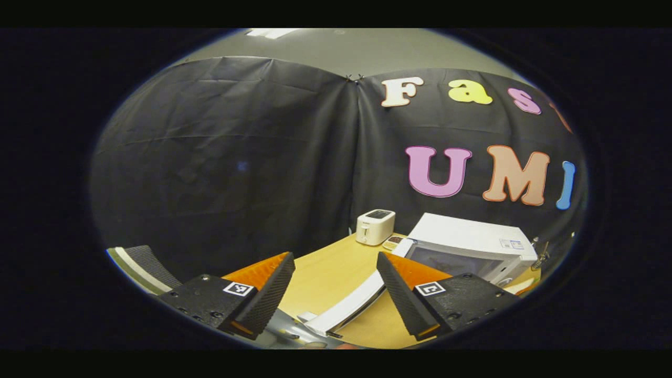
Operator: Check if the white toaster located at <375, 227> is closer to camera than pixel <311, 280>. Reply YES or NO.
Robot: NO.
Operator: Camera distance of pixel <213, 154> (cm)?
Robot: About 51.6 cm.
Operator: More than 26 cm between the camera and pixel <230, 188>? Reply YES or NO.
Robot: YES.
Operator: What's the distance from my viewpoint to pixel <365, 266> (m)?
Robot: About 0.559 m.
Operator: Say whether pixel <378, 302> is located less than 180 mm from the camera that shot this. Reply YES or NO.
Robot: NO.
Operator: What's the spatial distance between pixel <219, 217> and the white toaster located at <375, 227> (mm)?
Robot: About 672 mm.
